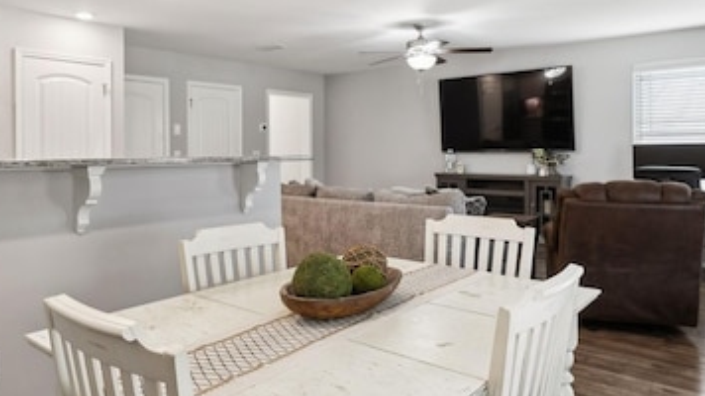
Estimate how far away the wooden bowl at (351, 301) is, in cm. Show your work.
Opposite edges: (281, 302), (400, 282)
Actual size ≈ 34.5 cm
Size in pixels = √((400 − 281)² + (302 − 282)²) = 121 px
Focal length ≈ 560 px
Depth = focal length × actual size ÷ size in pixels = 560 × 34.5 ÷ 121 = 159.7 cm
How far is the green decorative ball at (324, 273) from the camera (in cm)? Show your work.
Opposite edges: (290, 280), (352, 280)
Actual size ≈ 18.1 cm
Size in pixels = 352 − 290 = 62 px
Depth = focal length × actual size ÷ size in pixels = 560 × 18.1 ÷ 62 = 163.5 cm
